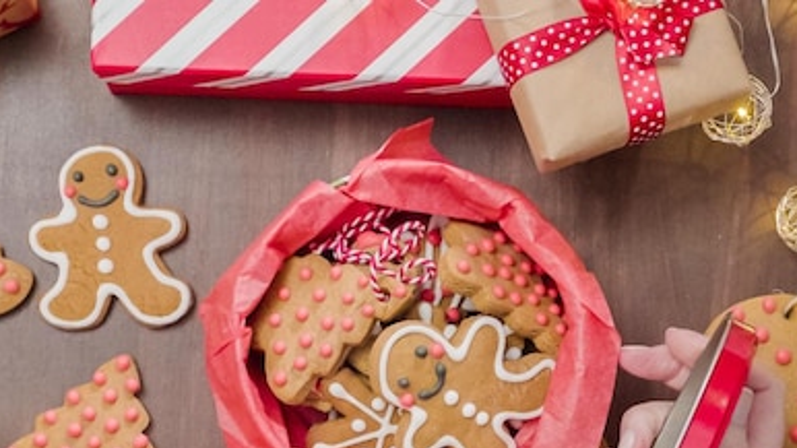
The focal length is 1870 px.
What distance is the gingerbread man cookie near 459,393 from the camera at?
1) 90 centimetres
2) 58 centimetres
1) 90 centimetres

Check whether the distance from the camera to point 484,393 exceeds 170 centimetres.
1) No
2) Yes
1) No

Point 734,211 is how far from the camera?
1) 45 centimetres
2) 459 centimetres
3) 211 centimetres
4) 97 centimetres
4) 97 centimetres

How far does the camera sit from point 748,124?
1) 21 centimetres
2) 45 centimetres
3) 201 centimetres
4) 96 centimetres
4) 96 centimetres

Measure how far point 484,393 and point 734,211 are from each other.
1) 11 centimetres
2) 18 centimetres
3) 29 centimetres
2) 18 centimetres

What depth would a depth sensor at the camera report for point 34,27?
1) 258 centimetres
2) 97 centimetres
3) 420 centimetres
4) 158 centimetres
2) 97 centimetres

